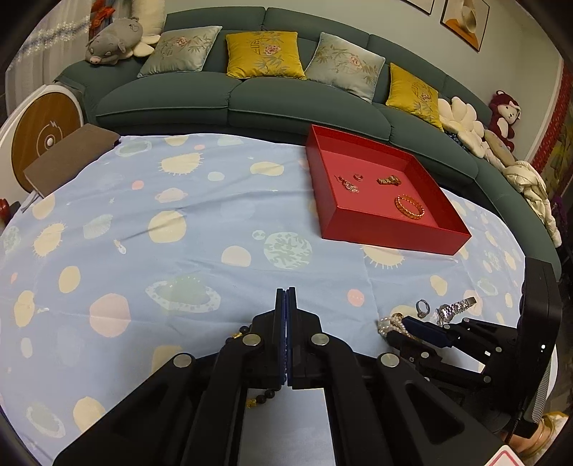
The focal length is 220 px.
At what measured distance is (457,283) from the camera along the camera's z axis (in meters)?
0.253

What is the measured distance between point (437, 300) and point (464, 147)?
1.402m

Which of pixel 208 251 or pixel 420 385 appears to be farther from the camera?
pixel 208 251

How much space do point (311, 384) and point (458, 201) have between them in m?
0.581

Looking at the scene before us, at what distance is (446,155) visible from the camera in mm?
875

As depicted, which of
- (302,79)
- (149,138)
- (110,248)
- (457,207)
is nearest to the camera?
(110,248)

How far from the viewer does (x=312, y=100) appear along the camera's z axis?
2.563 ft

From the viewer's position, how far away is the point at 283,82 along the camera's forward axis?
0.853 m

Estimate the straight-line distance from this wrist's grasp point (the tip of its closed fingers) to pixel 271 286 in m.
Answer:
0.075

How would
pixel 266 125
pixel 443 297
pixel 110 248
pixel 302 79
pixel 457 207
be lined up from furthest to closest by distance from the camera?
pixel 302 79 → pixel 266 125 → pixel 457 207 → pixel 443 297 → pixel 110 248

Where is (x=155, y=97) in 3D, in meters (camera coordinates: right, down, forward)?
(-0.563, -0.609, 0.671)

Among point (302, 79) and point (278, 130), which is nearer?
point (278, 130)

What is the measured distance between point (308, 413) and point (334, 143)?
424 mm

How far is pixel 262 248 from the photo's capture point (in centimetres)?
23.1

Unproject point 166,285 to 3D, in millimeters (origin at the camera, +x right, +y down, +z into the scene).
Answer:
(-111, 41, 179)

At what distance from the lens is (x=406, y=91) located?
38.68 inches

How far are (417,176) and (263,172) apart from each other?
318 millimetres

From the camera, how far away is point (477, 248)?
0.327m

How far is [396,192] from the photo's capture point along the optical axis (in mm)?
370

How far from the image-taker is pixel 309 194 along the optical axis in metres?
0.304

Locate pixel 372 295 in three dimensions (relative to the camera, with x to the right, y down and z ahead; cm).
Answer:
(8.9, 5.7, 21.8)

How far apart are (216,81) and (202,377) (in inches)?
41.91

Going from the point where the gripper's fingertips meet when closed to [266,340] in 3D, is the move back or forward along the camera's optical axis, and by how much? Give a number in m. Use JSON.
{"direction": "back", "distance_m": 0.048}

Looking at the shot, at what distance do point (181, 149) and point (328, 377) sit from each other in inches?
15.00

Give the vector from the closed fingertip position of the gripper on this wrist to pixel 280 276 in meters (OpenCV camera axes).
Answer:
(-0.007, -0.001, 0.083)

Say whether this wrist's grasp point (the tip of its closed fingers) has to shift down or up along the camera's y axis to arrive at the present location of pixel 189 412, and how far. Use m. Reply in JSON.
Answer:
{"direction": "down", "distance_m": 0.017}

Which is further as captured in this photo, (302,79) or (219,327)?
(302,79)
